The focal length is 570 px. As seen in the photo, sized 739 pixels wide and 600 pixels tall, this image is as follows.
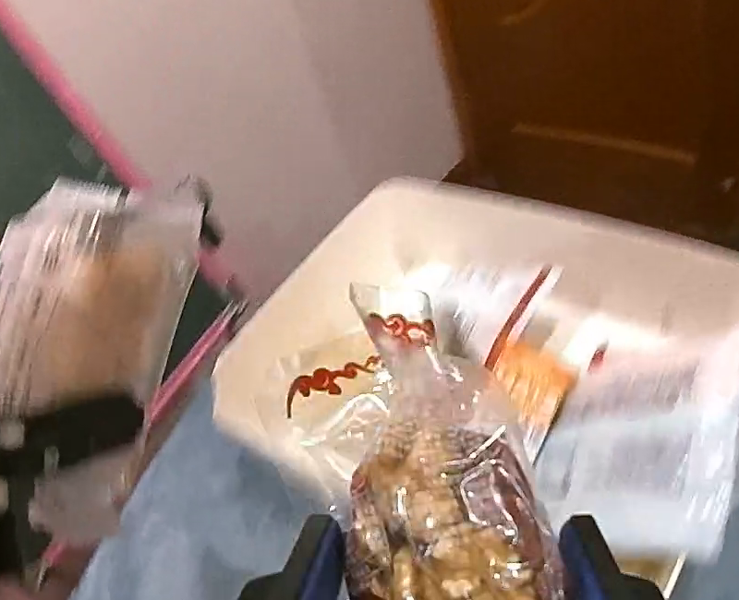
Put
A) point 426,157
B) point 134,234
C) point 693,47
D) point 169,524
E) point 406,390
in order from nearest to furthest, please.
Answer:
1. point 406,390
2. point 134,234
3. point 169,524
4. point 693,47
5. point 426,157

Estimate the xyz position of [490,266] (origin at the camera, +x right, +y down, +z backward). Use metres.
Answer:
(0.101, -0.029, -0.466)

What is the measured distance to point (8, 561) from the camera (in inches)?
3.82

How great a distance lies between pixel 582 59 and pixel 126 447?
56.76 inches

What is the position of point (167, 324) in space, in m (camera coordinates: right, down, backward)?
(-0.062, 0.006, -0.166)

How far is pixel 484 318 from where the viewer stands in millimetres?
384

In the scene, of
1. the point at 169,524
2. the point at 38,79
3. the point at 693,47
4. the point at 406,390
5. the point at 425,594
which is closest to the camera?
the point at 425,594

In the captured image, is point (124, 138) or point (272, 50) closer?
point (124, 138)

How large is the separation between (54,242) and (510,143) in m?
1.607

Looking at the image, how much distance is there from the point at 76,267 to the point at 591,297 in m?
0.365

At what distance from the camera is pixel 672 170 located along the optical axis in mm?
1325

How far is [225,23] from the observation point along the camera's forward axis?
986mm

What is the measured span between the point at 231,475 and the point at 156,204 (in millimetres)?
317

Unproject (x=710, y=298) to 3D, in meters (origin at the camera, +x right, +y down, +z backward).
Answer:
(0.231, -0.007, -0.336)

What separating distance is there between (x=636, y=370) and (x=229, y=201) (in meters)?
0.976

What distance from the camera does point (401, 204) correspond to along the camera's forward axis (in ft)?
1.565

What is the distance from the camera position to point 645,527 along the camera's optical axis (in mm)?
217

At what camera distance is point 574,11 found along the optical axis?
3.940 ft

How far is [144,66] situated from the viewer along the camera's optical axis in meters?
0.889

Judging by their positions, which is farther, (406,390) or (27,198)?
(27,198)

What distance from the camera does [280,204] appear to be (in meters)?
1.237

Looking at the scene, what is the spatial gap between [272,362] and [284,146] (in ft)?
2.877

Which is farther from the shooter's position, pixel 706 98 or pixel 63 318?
pixel 706 98
